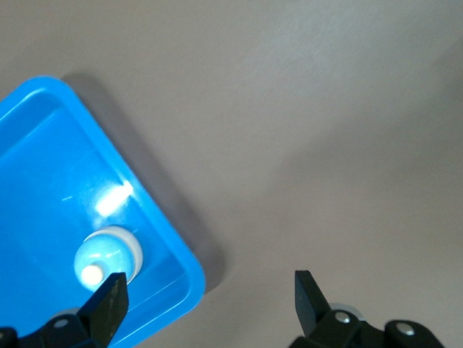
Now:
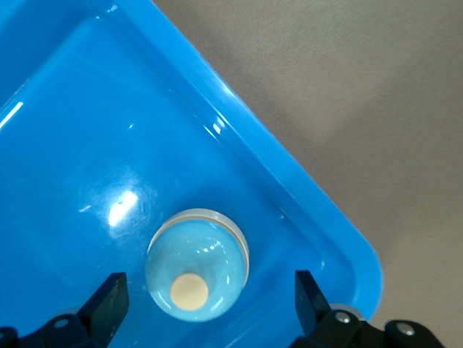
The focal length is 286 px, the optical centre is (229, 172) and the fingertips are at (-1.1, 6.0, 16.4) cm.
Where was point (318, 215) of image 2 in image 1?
[169, 243]
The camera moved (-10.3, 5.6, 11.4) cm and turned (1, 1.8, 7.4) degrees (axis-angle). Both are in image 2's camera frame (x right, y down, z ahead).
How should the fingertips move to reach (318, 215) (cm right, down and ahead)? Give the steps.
Same point in image 1: (169, 243)
Lens distortion: small
Without the rotation = (169, 243) rotated by (-1, -1.8, -7.4) degrees = (169, 257)
Disparity in x = 169 - 318 = -149 px
Pixels from centre = 169 - 229 = -60 px
Depth = (focal length * move right - pixels from centre * move ahead) / disparity = (286 * (-10.3) - (-60) * 11.4) / (-149) = (-2945.8 - (-684)) / (-149) = -2261.8 / (-149) = 15.2 cm
Right of the camera = (x - centre x) * depth / focal length = (318 - 229) * 15.2 / 286 = 4.7 cm
Down from the camera = (y - centre y) * depth / focal length = (215 - 172) * 15.2 / 286 = 2.3 cm
From the fingertips = (right, down, depth) - fingertips = (4.7, 2.3, 15.2) - (-1.1, 6.0, 16.4) = (5.8, -3.7, -1.2) cm
Between the fingers? no
